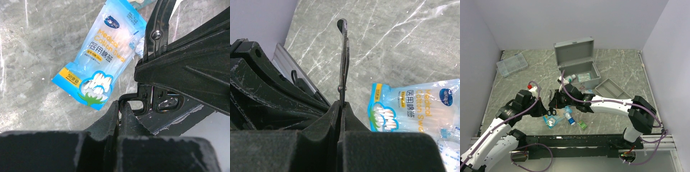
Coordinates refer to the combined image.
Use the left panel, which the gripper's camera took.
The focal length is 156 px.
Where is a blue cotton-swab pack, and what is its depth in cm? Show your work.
Pixel: (99, 61)
Endpoints: (74, 98), (135, 9)
Size in pixels = √((135 - 74)² + (98 - 9)²) = 108 px
Physical size ≈ 17.4 cm
Distance = focal length · physical size / size in pixels = 156 · 17.4 / 108 = 25.1 cm
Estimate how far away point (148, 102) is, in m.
0.142
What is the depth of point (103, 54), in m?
0.234
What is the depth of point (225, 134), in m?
0.535
